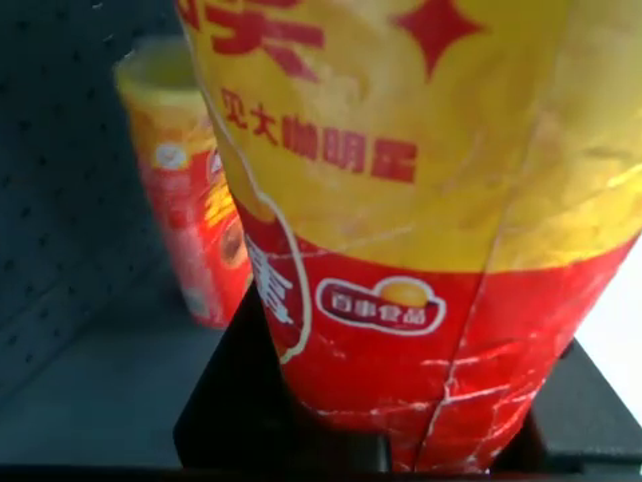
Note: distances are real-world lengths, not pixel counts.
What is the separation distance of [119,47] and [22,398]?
0.823ft

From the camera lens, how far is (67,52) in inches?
11.15

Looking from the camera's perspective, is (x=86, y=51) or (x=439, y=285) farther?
(x=86, y=51)

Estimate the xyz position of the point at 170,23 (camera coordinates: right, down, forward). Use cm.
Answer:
(-11.3, -16.4, 34.5)

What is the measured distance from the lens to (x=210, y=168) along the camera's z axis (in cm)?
26.8

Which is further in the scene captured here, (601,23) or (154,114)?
(154,114)

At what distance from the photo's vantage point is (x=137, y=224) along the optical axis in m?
0.377

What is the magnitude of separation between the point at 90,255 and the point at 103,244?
13 mm

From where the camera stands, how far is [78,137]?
0.307 metres

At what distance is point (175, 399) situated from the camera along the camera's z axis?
0.320 metres

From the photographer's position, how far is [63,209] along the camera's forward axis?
31.4 centimetres

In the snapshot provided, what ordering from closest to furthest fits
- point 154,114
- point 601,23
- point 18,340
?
point 601,23 → point 154,114 → point 18,340

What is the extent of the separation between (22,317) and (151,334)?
0.087m

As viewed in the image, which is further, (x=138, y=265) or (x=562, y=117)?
(x=138, y=265)

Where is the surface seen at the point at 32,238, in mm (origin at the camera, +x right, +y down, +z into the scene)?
(-187, -1, 301)

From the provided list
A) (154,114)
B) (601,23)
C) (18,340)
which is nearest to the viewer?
(601,23)

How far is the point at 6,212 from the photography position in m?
0.280

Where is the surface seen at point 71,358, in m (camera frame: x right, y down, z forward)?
(-0.185, 0.088, 0.342)

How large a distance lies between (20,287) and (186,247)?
0.112 metres

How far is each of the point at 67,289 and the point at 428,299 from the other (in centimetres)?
34.9

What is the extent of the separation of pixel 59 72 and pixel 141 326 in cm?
19.0

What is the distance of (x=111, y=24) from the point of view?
0.303 metres

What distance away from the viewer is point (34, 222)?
29.8cm
